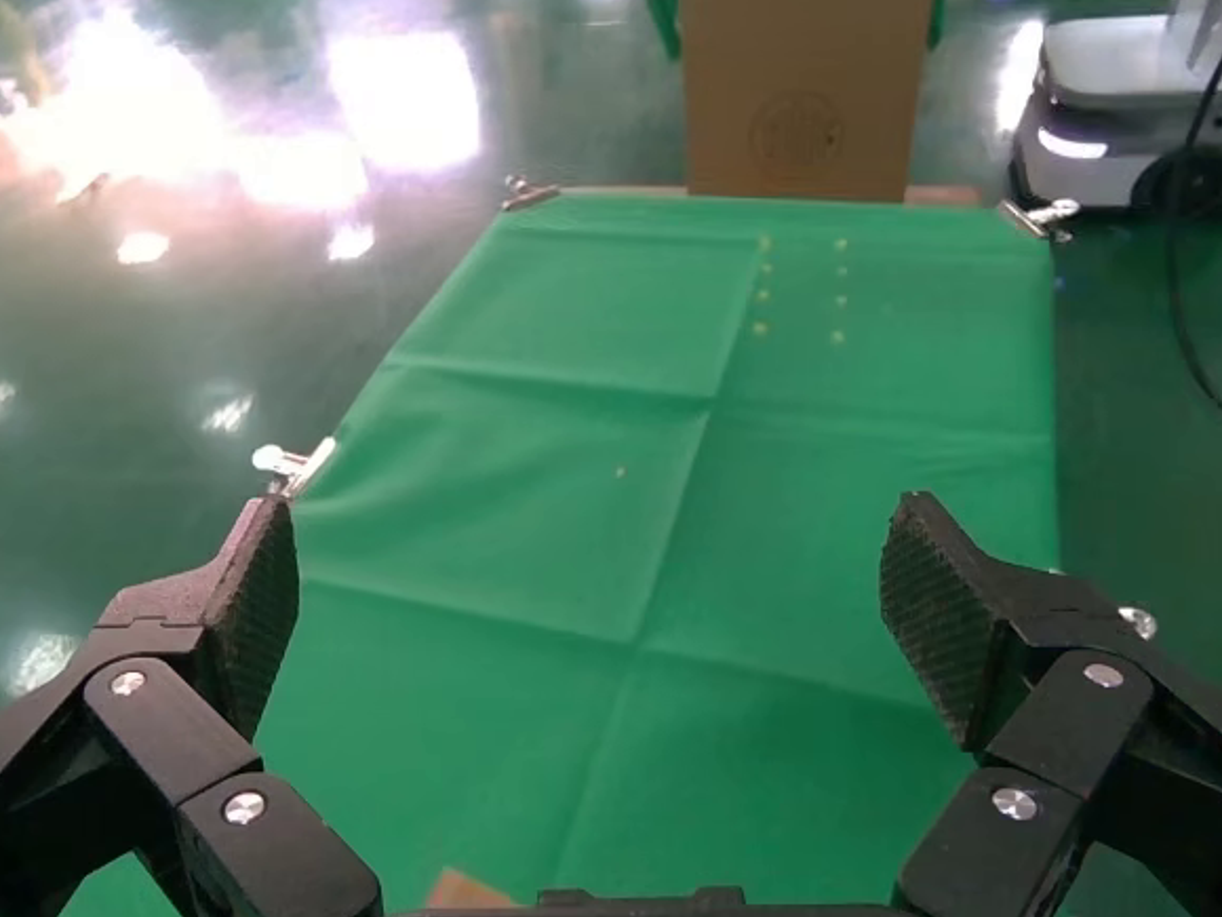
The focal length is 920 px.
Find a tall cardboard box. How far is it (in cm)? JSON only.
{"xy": [807, 79], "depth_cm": 137.1}
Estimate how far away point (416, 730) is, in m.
0.57
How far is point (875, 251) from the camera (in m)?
0.85
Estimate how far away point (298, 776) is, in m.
0.56
